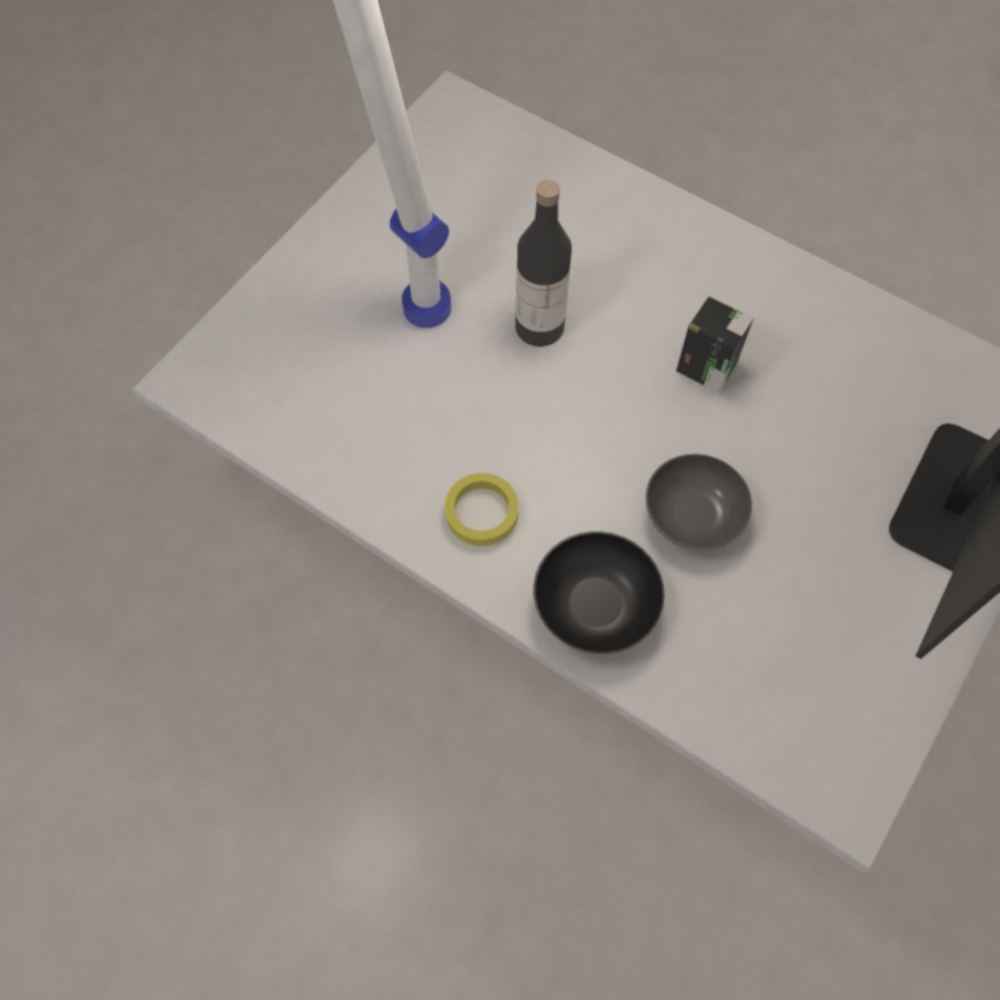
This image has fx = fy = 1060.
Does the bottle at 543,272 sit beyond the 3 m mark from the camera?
No
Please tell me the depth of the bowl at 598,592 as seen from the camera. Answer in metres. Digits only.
1.43
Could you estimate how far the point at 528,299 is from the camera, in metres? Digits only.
1.51
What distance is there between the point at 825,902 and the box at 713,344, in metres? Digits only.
1.04
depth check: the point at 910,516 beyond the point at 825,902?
No
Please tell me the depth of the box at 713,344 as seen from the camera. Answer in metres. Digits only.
1.49
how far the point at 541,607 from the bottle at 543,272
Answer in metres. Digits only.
0.46
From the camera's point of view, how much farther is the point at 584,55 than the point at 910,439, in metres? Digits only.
1.25
